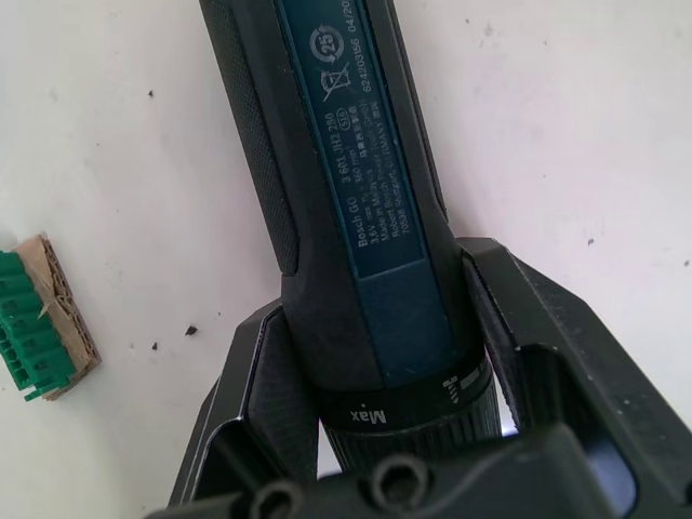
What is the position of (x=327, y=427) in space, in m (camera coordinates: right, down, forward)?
(-0.004, 0.034, 0.085)

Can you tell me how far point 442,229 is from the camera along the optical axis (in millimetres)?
76

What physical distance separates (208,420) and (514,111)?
92 mm

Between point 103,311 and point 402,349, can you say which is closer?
point 402,349

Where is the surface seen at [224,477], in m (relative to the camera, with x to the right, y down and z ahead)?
(-0.018, 0.031, 0.060)

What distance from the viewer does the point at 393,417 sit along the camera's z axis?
0.077 m

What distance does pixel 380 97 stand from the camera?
0.070 metres

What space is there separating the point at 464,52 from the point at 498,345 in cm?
7.0

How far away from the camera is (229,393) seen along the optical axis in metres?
0.066

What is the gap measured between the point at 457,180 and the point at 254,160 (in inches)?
2.04

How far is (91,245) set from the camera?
4.78 inches

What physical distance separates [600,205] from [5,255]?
0.161 metres

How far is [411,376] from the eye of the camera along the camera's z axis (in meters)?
0.075

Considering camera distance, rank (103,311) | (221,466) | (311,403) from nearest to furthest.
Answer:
1. (221,466)
2. (311,403)
3. (103,311)

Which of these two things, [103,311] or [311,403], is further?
[103,311]

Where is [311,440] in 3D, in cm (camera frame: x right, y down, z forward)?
(-0.7, 3.5, 8.1)

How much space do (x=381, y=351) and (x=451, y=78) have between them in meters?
0.067

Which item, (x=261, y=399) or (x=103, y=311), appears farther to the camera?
(x=103, y=311)

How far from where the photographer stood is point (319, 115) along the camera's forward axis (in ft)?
0.223

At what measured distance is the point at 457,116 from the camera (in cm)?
10.2

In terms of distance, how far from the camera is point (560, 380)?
0.193 feet

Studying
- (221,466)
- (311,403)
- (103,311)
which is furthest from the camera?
(103,311)
